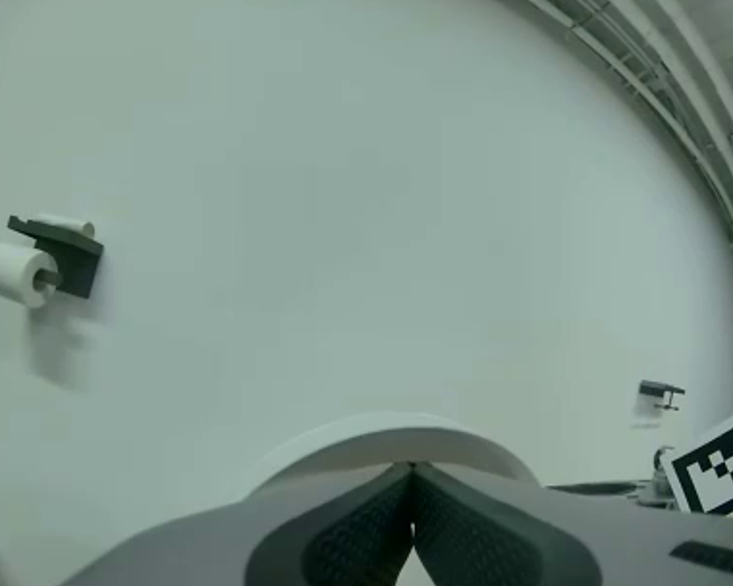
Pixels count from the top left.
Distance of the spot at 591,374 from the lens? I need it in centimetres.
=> 69.9 cm.
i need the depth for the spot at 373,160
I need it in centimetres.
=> About 59.7 cm.
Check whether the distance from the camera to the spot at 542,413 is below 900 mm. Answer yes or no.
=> yes
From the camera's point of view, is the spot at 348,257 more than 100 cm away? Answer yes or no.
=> no
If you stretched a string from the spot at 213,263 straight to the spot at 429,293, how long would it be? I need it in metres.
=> Best guess: 0.411 m.
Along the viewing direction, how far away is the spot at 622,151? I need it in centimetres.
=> Maybe 91.7 cm.
